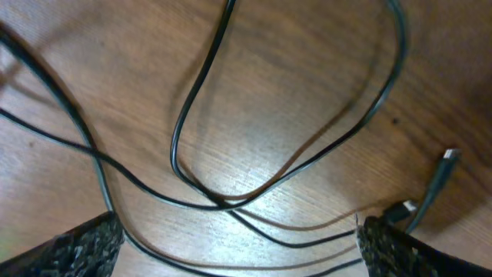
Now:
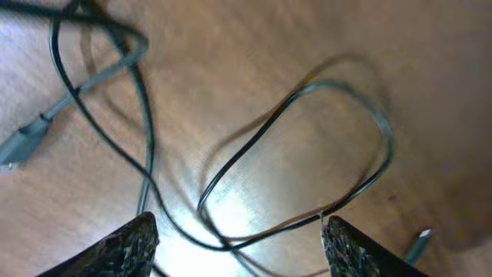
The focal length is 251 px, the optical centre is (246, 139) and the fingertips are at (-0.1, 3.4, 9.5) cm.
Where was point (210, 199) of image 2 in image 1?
[184, 151]
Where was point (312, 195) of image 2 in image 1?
[303, 125]
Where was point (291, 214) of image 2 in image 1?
[288, 153]
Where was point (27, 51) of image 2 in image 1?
out of view
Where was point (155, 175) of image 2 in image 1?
[102, 144]
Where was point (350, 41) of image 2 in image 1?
out of view
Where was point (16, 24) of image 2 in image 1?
out of view
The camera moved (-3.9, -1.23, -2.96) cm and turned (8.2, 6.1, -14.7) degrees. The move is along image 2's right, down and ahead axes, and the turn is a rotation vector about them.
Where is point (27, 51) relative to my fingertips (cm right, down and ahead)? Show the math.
Match in image 1: out of view, so can't triangulate
Depth ≈ 12.7 cm
Right of the camera ≈ -11.3 cm
Down from the camera ≈ -4.5 cm
Offset = (right, down, depth) − fingertips = (-11.3, -4.5, 12.7) − (-0.1, 3.4, 9.5) = (-11.2, -7.9, 3.2) cm
Would the fingertips close on that exact spot? no
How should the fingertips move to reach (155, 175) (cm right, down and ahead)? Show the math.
Match in image 1: (102, 144)
Lens distortion: small
With the camera's turn undone = (102, 144) rotated by (-8.2, -6.1, 14.7) degrees = (63, 138)
Parallax in x = 63 − 155 = -92 px
Pixels from centre = 63 − 246 = -183 px
Depth = (focal length × move right − pixels from centre × move ahead) / parallax = (251 × (-3.9) − (-183) × (-2.96)) / (-92) = (-978.9 − 541.68) / (-92) = -1520.58 / (-92) = 16.5 cm
Right of the camera = (x − centre x) × depth / focal length = (155 − 246) × 16.5 / 251 = -6.0 cm
Down from the camera = (y − centre y) × depth / focal length = (175 − 139) × 16.5 / 251 = 2.4 cm
Offset = (right, down, depth) − fingertips = (-6.0, 2.4, 16.5) − (-0.1, 3.4, 9.5) = (-5.9, -1.0, 7.0) cm
Would the fingertips close on that exact spot? no
